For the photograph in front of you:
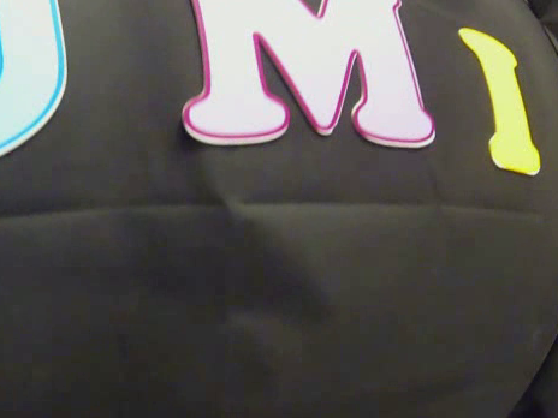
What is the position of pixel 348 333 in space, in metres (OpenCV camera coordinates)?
(0.102, 0.181, 0.508)

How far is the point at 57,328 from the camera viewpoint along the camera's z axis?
1.221 ft

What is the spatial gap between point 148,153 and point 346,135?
24.0 cm

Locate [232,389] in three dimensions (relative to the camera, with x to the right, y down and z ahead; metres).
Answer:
(-0.046, 0.262, 0.454)

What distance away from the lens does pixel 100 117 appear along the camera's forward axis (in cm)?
37.5

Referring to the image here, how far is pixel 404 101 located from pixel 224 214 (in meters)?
0.317

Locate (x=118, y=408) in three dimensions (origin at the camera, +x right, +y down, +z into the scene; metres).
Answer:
(-0.187, 0.288, 0.403)

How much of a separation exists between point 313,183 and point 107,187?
0.765ft

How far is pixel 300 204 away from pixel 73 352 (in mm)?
334

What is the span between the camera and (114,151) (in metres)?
0.384

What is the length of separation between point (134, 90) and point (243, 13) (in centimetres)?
17.7

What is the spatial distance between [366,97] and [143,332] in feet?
1.428

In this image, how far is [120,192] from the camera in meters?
0.389

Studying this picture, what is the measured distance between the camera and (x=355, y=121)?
1.596 feet

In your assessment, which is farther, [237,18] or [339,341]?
[339,341]

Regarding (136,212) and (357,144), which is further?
(357,144)

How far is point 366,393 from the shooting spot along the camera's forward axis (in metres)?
0.532

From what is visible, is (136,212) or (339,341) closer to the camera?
(136,212)

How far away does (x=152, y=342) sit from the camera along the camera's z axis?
0.415m

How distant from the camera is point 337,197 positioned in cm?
48.4

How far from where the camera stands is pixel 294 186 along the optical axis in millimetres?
461
